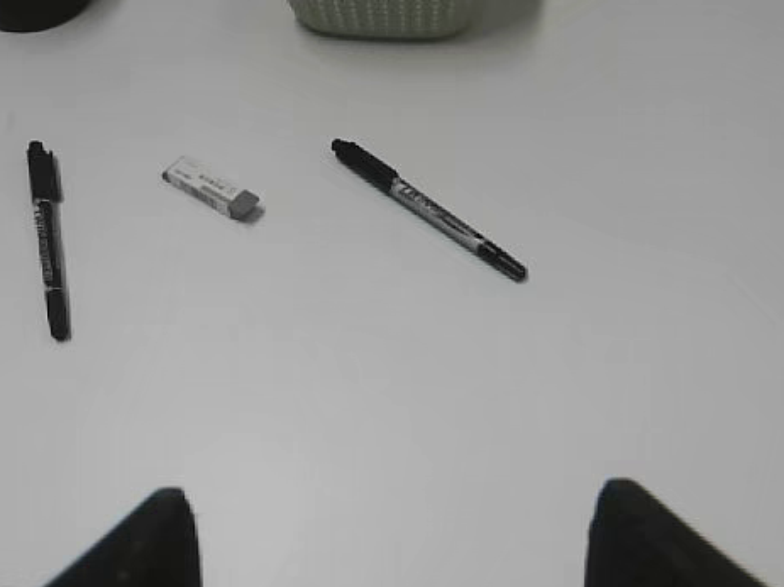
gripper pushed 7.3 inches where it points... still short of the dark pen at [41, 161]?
Yes

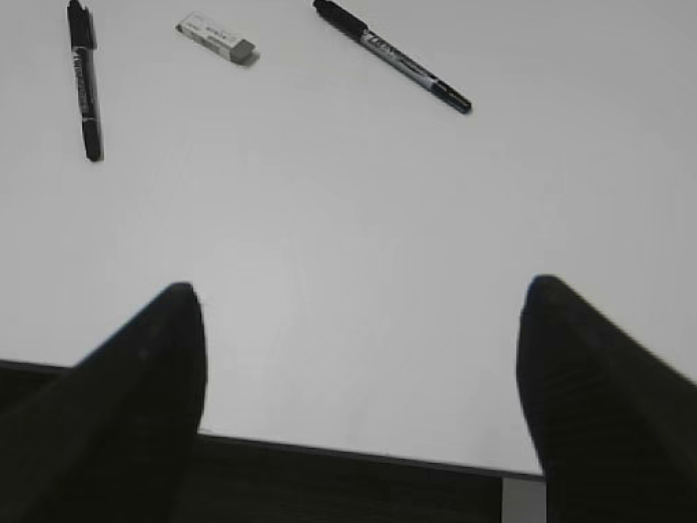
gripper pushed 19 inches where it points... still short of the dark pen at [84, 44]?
No

